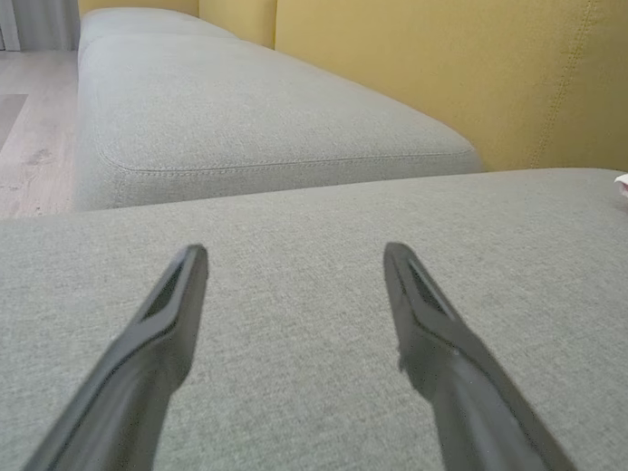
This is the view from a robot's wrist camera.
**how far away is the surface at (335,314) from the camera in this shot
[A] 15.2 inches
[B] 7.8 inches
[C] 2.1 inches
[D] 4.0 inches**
[B]

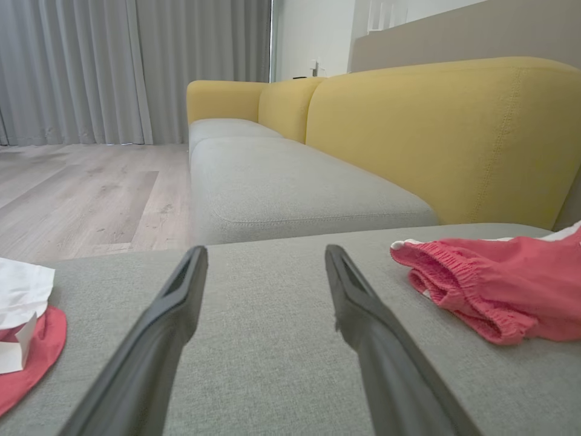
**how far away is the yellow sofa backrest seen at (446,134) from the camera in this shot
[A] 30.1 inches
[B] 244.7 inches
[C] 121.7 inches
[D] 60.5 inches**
[A]

